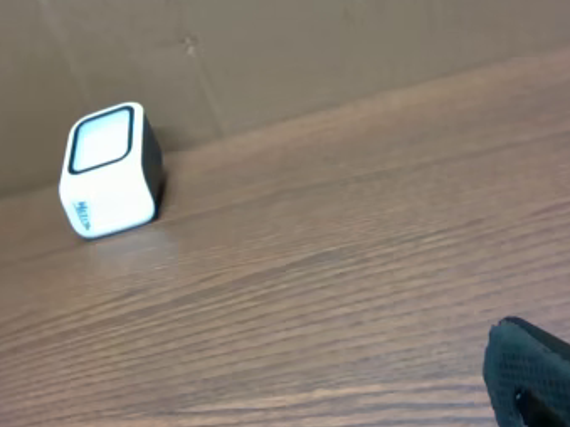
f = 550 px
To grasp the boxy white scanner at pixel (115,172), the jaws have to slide left.
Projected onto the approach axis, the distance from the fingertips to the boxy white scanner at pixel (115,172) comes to 391 millimetres.
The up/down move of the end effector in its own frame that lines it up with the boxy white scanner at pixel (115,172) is 172 millimetres down.
